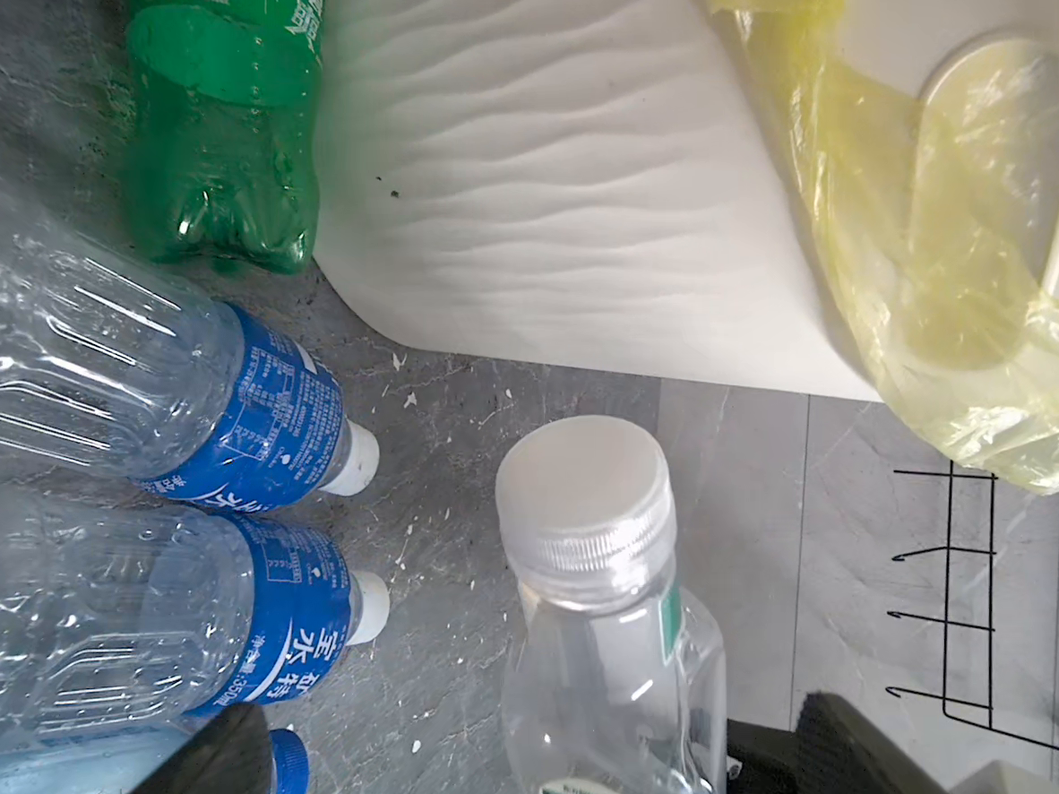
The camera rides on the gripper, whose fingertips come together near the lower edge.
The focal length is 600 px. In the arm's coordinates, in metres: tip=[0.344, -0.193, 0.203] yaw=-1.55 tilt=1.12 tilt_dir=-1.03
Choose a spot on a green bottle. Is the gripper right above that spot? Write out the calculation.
Green bottle: at (224, 34)
Going straight down, the gripper lands at: (88, 602)
Offset right in the image ~ 0.037 m
Offset up in the image ~ 0.156 m
Image right, in the arm's axes = (cos(yaw), sin(yaw)) = (cos(-1.55), sin(-1.55)) = (0.021, -1.000)
Image up, in the arm's axes = (-sin(yaw), cos(yaw)) = (1.000, 0.021)
Move = offset right * image right + offset up * image up = 0.037 * (0.021, -1.000) + 0.156 * (1.000, 0.021) = (0.157, -0.034) m
Target = tip + move = (0.344, -0.193) + (0.157, -0.034) = (0.501, -0.227) m
Length of the move = sqrt(0.157**2 + (-0.034)**2) = 0.161 m
Lined up (within 0.02 m)? 0.161 >= 0.02, so no
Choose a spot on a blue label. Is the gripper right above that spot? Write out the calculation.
Blue label: at (260, 463)
Going straight down, the gripper lands at: (88, 602)
Offset right in the image ~ 0.049 m
Offset up in the image ~ 0.029 m
Image right, in the arm's axes = (cos(yaw), sin(yaw)) = (cos(-1.55), sin(-1.55)) = (0.021, -1.000)
Image up, in the arm's axes = (-sin(yaw), cos(yaw)) = (1.000, 0.021)
Move = offset right * image right + offset up * image up = 0.049 * (0.021, -1.000) + 0.029 * (1.000, 0.021) = (0.030, -0.048) m
Target = tip + move = (0.344, -0.193) + (0.030, -0.048) = (0.374, -0.241) m
Length of the move = sqrt(0.030**2 + (-0.048)**2) = 0.057 m
Lined up (within 0.02 m)? 0.057 >= 0.02, so no
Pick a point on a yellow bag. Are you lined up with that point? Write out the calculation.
Yellow bag: at (941, 180)
Going straight down, the gripper lands at: (88, 602)
Offset right in the image ~ 0.093 m
Offset up in the image ~ 0.099 m
Image right, in the arm's axes = (cos(yaw), sin(yaw)) = (cos(-1.55), sin(-1.55)) = (0.021, -1.000)
Image up, in the arm's axes = (-sin(yaw), cos(yaw)) = (1.000, 0.021)
Move = offset right * image right + offset up * image up = 0.093 * (0.021, -1.000) + 0.099 * (1.000, 0.021) = (0.101, -0.091) m
Target = tip + move = (0.344, -0.193) + (0.101, -0.091) = (0.445, -0.284) m
Length of the move = sqrt(0.101**2 + (-0.091)**2) = 0.136 m
Lined up (within 0.02 m)? 0.136 >= 0.02, so no
